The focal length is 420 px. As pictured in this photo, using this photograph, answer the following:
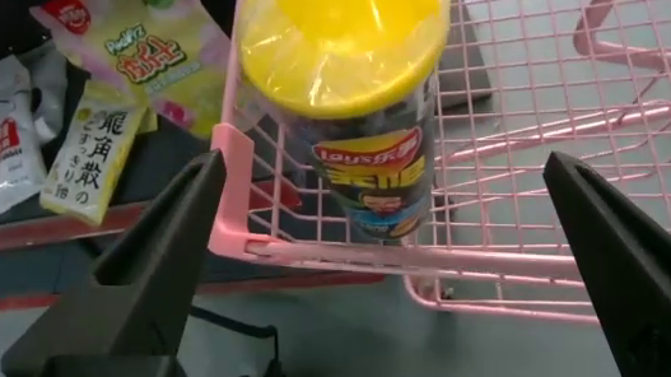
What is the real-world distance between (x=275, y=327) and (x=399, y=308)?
0.28 metres

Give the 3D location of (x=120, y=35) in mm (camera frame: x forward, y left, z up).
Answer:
(393, 201, 144)

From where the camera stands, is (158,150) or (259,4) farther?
(158,150)

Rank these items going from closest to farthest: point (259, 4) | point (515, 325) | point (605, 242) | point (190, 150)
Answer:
point (605, 242)
point (259, 4)
point (190, 150)
point (515, 325)

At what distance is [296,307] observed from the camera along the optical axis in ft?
3.06

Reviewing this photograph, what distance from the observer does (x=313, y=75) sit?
121 mm

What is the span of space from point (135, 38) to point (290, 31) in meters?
0.33

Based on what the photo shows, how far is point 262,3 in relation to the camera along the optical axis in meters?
0.13

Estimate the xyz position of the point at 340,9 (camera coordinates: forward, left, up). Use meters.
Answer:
(0.121, -0.002, 0.053)

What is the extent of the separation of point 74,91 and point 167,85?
0.30m

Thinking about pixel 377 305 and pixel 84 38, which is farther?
pixel 377 305

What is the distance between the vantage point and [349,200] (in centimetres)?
22.1

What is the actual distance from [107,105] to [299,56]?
54.5 centimetres

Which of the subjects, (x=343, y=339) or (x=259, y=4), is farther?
(x=343, y=339)

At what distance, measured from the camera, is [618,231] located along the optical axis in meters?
0.09

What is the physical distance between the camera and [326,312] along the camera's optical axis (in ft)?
2.97

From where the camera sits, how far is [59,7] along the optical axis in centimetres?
38.7

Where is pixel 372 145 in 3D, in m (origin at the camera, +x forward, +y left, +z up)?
(0.150, -0.013, 0.015)

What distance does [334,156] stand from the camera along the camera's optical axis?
0.16 metres

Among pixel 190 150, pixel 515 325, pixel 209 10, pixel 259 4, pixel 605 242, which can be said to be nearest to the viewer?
pixel 605 242

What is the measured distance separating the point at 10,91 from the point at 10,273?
2.418ft

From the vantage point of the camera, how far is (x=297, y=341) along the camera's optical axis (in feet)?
3.00

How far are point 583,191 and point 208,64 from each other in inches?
15.02
